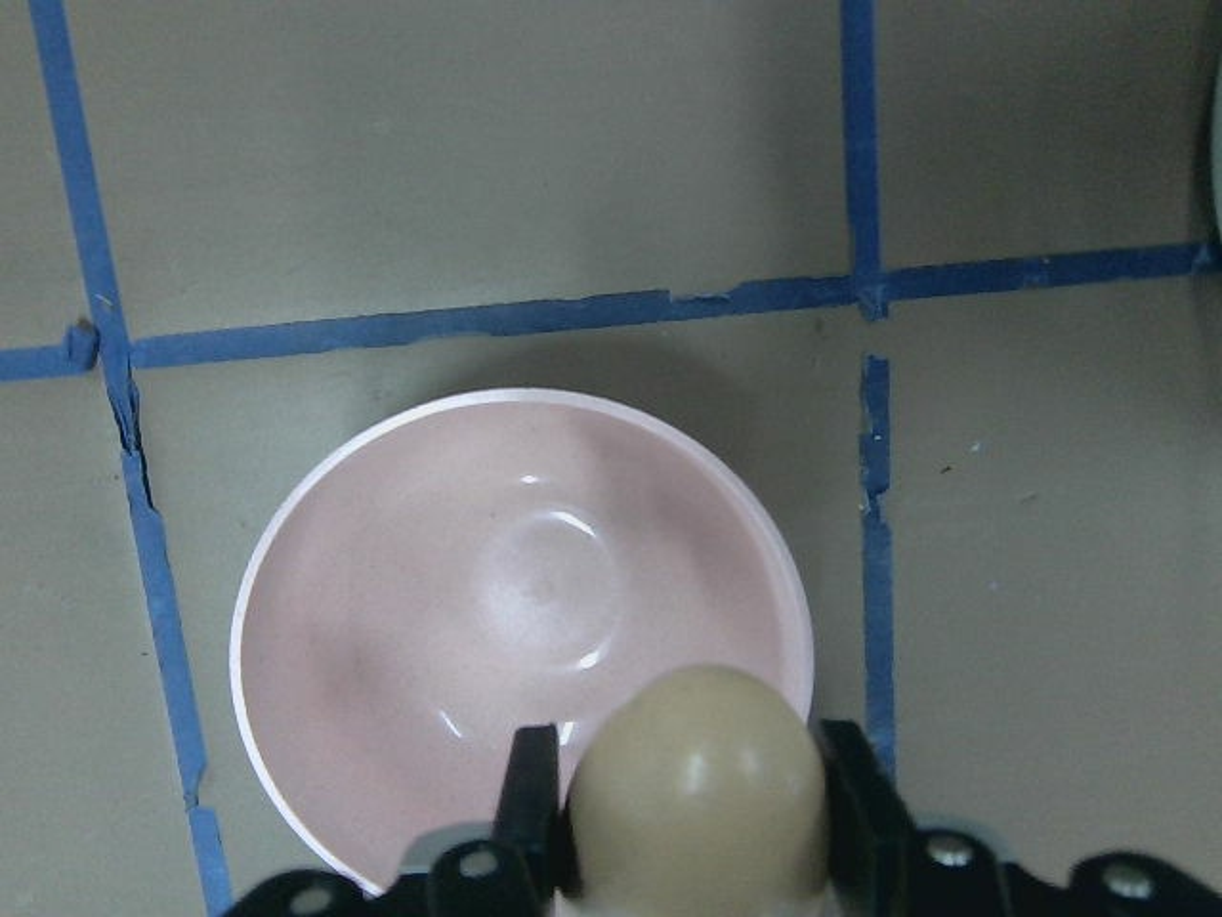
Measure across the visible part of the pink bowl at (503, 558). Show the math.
True size ≈ 14.2 cm
Opposite edges: (238, 713), (756, 502)
Size in the image = √((756 − 238)² + (713 − 502)²) = 559 px
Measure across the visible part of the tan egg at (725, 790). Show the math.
True size ≈ 3.9 cm
Opposite edges: (569, 790), (823, 790)
Size in the image = 823 − 569 = 254 px
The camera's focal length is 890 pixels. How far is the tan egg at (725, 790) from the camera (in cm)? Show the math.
Distance from the camera = focal length × true size / size in the image = 890 × 3.9 / 254 = 13.7 cm
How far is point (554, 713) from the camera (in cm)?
28.8
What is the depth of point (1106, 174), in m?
0.27
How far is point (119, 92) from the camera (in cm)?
26.1
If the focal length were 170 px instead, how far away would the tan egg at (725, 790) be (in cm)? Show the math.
Distance from the camera = focal length × true size / size in the image = 170 × 3.9 / 254 = 2.6 cm
